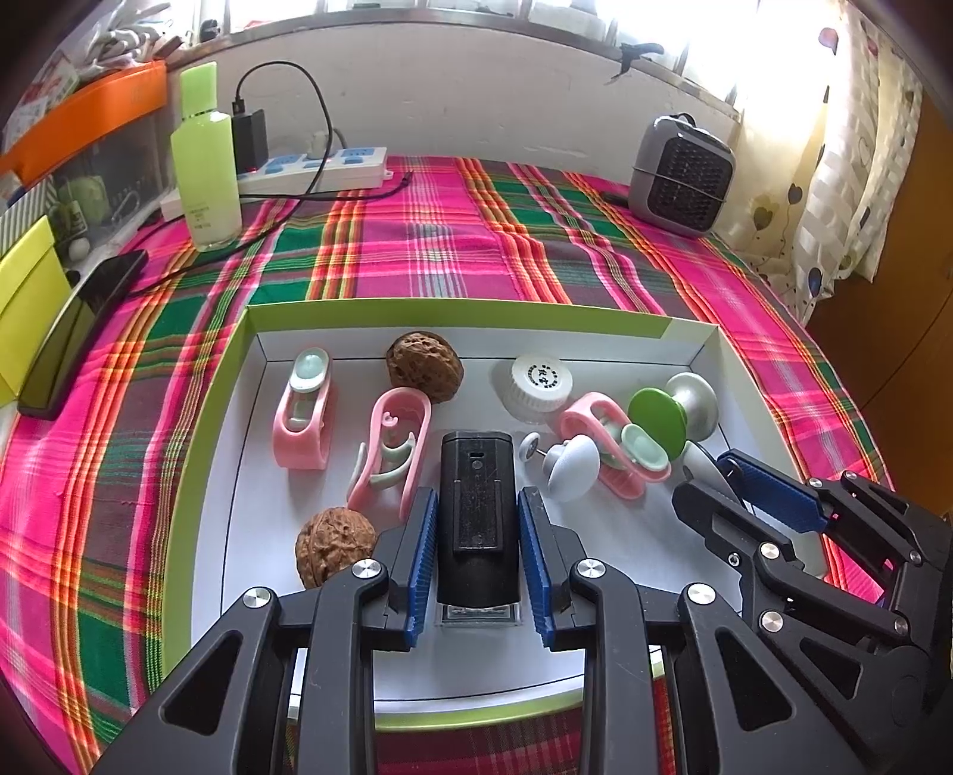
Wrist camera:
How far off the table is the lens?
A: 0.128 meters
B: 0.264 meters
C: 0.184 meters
A
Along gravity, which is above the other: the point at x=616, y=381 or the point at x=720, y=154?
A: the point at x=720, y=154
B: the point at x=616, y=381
A
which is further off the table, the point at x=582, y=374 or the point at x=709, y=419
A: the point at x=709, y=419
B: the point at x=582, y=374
A
